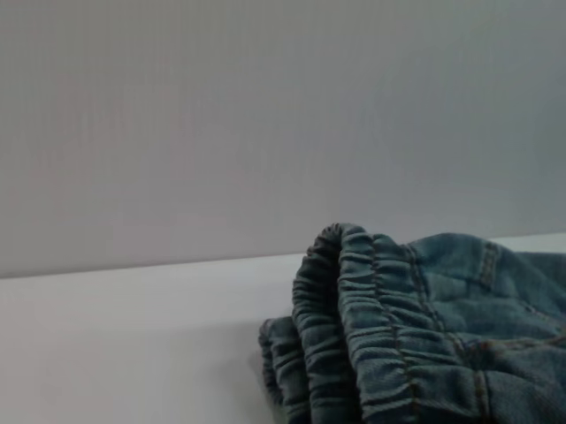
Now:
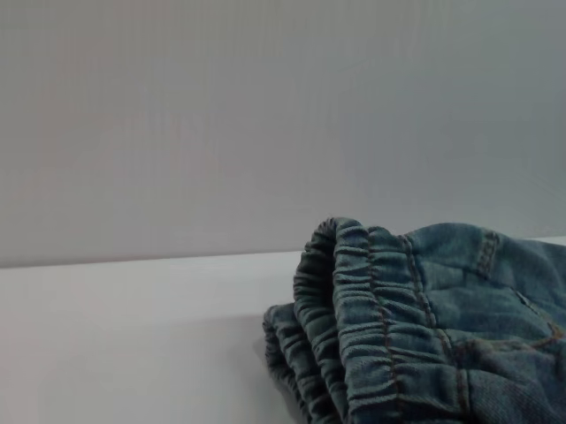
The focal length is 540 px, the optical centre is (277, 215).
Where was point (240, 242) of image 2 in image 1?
[232, 247]
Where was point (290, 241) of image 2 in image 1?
[285, 245]
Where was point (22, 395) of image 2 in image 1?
out of view
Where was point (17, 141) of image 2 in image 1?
out of view
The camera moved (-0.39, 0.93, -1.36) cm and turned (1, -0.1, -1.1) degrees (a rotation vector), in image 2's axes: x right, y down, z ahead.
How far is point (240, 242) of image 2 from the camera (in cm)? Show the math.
Same point in image 1: (232, 247)
Lens distortion: small
Without the rotation = (232, 247) rotated by (-1, 0.1, 1.1) degrees = (232, 256)
Disparity in y = 256 − 242 = 14 px
Pixels from centre = 256 − 215 = 41 px
Depth = (focal length × move down − pixels from centre × move ahead) / disparity = (540 × 0.93 − 41 × (-1.36)) / 14 = (502.2 − (-55.76)) / 14 = 557.96 / 14 = 39.9 cm
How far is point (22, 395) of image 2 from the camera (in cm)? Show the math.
Same point in image 1: out of view, so can't triangulate
Depth by eye ≈ 26.6 cm
